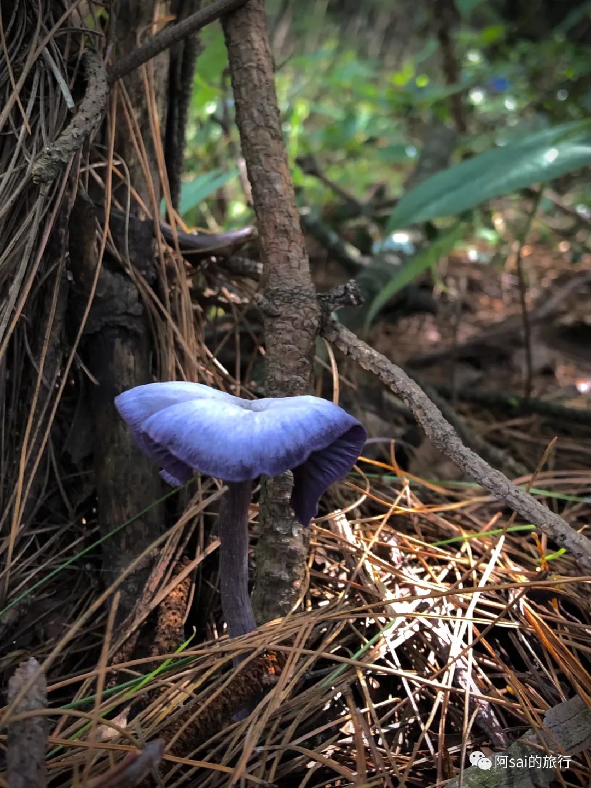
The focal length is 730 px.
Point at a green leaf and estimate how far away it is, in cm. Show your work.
Location: (416, 268)
Edges: (365, 325), (465, 223)
Size in the image = sqrt((465 - 365)**2 + (325 - 223)**2) = 143 px
Physical size ~ 6.2 cm
Depth = focal length * physical size / size in the image = 730 * 6.2 / 143 = 31.7 cm
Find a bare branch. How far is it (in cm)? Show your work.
Location: (76, 123)
Edges: (45, 182), (103, 64)
Size in the image = sqrt((103 - 45)**2 + (182 - 64)**2) = 131 px
Physical size ~ 3.5 cm
Depth = focal length * physical size / size in the image = 730 * 3.5 / 131 = 19.5 cm
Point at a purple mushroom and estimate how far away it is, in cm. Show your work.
Location: (243, 458)
Edges: (129, 389), (316, 505)
Size in the image = sqrt((316 - 129)**2 + (505 - 389)**2) = 220 px
Physical size ~ 4.9 cm
Depth = focal length * physical size / size in the image = 730 * 4.9 / 220 = 16.3 cm
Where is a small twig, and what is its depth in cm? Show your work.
Location: (525, 292)
Edges: (526, 397), (542, 187)
Size in the image = sqrt((542 - 526)**2 + (397 - 187)**2) = 211 px
Physical size ~ 9.9 cm
Depth = focal length * physical size / size in the image = 730 * 9.9 / 211 = 34.3 cm
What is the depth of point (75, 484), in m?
0.23
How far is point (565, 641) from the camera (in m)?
0.20
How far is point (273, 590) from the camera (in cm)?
20.2
